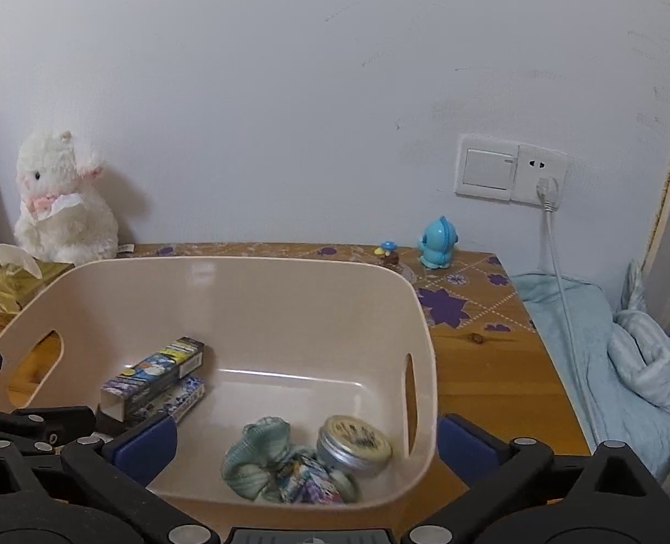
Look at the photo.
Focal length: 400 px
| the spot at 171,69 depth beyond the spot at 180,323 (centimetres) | 14.9 |
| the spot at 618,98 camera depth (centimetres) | 47.4 |
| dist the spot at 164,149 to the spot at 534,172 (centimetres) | 53.9 |
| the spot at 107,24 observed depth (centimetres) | 44.9 |
